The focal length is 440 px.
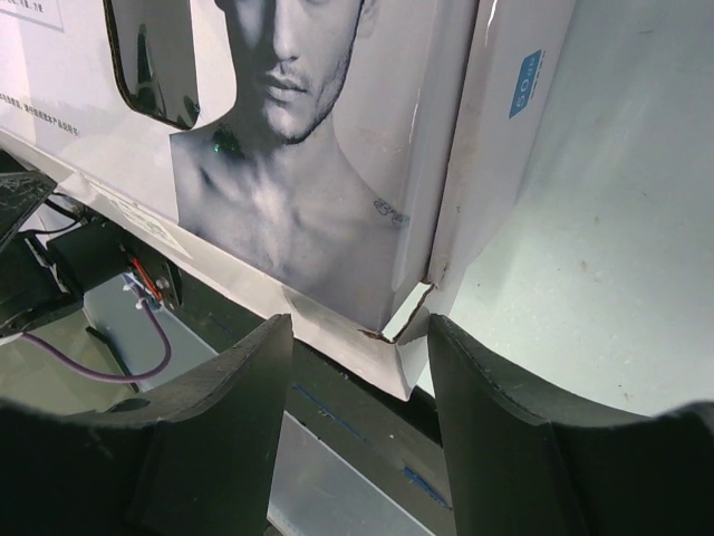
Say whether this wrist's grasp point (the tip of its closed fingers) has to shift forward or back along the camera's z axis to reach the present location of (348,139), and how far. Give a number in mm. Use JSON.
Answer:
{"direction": "back", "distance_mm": 32}

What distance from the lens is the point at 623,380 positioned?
0.639 feet

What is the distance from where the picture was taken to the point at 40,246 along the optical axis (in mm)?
452

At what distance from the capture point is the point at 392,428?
1.132 ft

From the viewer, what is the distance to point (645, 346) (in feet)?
0.589

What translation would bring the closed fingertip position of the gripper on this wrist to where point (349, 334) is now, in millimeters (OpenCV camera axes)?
(-2, 4, 6)

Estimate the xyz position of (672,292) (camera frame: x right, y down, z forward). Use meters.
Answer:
(0.113, 0.006, 0.162)

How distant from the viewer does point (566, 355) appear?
20.8 cm

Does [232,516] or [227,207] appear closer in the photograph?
[232,516]

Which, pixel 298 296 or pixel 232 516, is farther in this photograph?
pixel 298 296

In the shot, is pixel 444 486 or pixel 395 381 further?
pixel 444 486

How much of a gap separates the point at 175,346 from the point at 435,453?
1.298ft

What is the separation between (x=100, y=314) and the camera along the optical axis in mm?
778

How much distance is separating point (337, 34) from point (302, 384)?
0.339 m

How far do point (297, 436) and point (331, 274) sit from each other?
37.5 centimetres

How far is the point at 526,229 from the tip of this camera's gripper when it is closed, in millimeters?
88

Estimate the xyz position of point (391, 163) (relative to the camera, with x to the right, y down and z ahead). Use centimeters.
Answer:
(0.8, -2.8, 11.4)

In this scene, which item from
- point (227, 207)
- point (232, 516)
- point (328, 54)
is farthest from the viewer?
point (227, 207)

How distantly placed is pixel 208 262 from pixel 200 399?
0.397 ft

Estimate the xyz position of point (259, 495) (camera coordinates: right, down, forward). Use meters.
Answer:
(-0.024, 0.053, 0.107)

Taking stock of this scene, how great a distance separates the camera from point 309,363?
37.6 cm

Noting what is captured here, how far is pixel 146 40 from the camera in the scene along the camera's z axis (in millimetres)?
149

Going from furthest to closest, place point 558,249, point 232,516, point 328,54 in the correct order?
point 558,249, point 328,54, point 232,516

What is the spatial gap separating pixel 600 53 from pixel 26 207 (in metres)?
0.315

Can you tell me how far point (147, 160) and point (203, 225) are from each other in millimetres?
35

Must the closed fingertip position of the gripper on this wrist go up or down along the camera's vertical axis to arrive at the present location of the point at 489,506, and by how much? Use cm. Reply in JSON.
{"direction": "down", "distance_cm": 2.5}

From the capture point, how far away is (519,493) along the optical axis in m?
0.069
